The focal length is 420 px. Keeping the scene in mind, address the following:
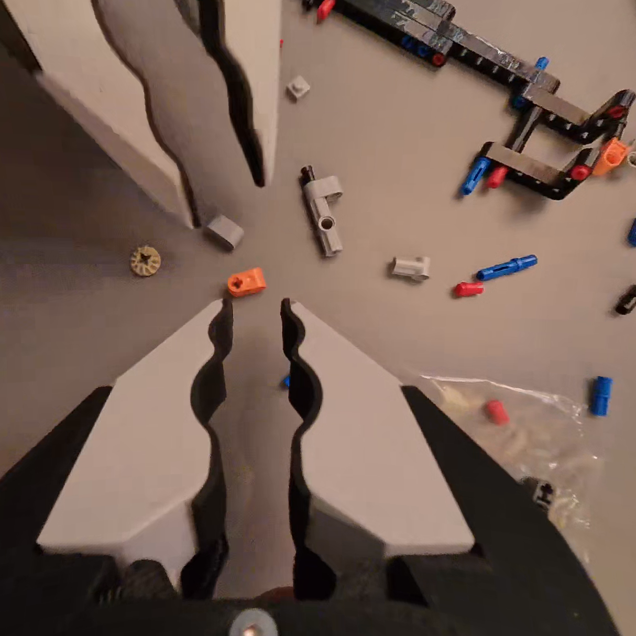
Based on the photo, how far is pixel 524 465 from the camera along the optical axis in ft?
0.581

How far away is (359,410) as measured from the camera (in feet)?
0.290

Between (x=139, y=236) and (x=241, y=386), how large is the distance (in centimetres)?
7.9

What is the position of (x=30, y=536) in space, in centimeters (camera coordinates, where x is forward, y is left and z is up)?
(5.6, 4.4, -3.3)

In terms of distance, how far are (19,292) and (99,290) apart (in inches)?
1.33

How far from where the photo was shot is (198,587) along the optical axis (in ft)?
0.492

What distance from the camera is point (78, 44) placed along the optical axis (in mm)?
104

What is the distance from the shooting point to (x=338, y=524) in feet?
0.220

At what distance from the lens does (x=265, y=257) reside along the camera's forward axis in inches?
7.15

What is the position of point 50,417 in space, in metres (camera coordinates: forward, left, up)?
(0.155, 0.109, -0.040)

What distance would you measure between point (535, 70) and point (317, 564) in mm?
228

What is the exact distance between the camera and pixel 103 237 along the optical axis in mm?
173

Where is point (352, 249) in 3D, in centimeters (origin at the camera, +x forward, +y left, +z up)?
(18.8, -1.3, 2.8)

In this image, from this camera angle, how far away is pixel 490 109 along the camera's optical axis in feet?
0.689

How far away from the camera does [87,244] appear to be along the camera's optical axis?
171 millimetres
